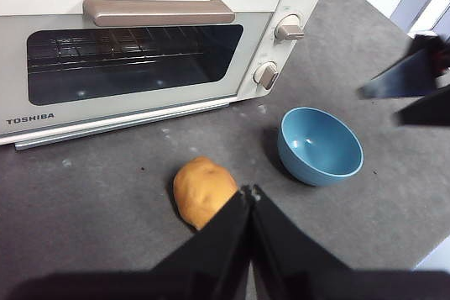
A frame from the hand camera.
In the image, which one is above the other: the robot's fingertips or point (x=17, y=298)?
the robot's fingertips
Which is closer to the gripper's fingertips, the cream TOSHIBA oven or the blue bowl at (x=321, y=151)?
cream TOSHIBA oven
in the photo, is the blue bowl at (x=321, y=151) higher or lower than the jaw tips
higher
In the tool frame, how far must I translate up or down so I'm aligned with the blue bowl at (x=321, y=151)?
down 16.6 cm
